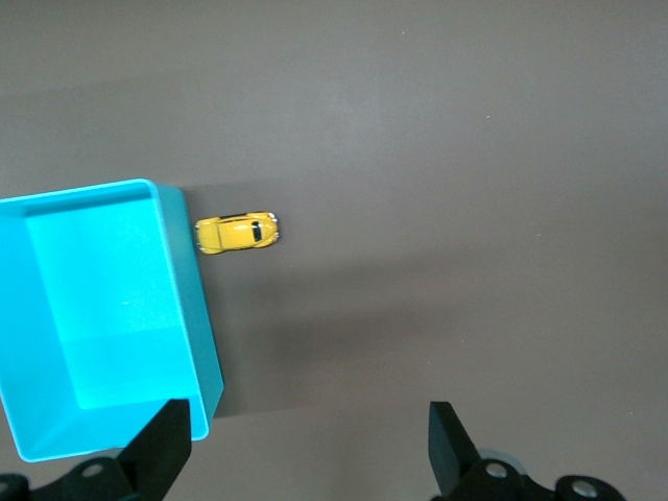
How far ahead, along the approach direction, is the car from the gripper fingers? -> The car is 352 mm ahead.
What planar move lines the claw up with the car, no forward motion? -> Shift 95 mm left and 63 mm up.
